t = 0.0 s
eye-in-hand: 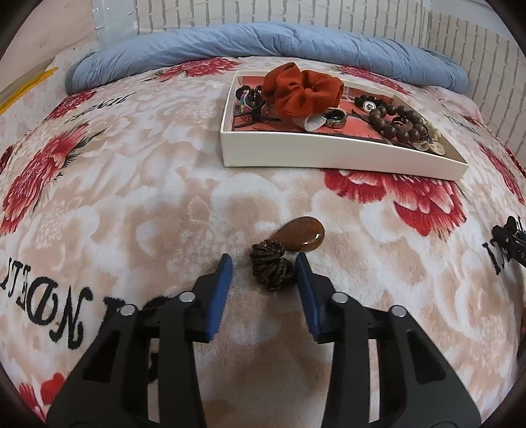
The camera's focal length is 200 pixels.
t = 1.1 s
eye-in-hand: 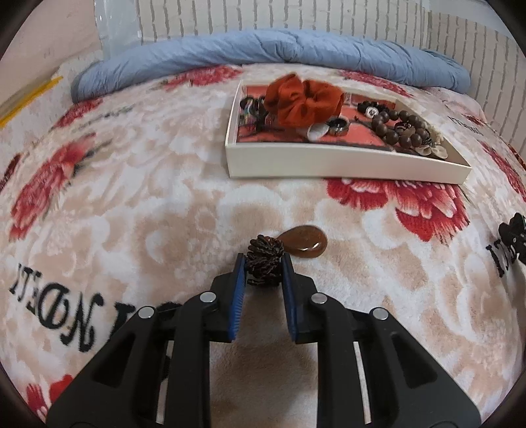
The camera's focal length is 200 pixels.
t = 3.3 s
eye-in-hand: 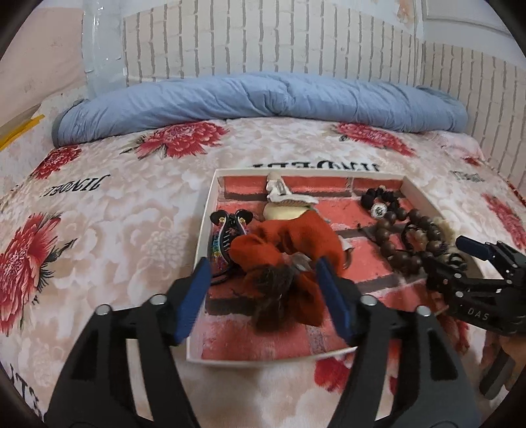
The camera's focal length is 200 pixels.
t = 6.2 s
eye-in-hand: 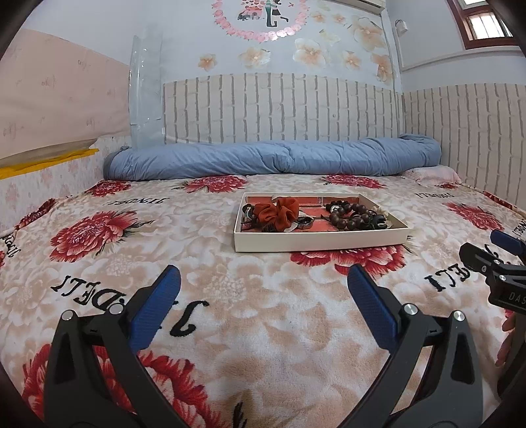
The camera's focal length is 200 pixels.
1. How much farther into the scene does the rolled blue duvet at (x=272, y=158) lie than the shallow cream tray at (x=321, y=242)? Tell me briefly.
Approximately 59.6 cm.
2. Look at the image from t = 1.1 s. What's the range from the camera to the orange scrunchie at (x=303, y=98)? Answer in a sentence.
I'd say 18.4 cm.
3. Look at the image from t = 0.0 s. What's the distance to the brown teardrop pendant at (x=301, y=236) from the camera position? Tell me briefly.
Roughly 13.0 cm.
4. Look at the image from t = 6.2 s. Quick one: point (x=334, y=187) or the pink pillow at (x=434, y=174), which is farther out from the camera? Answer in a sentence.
The pink pillow at (x=434, y=174) lies farther out.
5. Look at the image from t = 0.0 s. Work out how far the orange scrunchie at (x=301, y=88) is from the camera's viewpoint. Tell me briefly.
Depth: 17.4 cm.
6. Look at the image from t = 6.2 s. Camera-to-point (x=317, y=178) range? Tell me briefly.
Roughly 87.2 cm.
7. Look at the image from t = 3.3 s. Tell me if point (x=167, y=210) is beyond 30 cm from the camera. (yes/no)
no
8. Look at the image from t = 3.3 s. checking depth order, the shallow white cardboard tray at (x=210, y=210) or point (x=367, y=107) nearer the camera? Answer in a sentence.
The nearer one is the shallow white cardboard tray at (x=210, y=210).
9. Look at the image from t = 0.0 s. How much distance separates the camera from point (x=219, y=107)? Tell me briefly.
Somewhere near 25.3 cm.
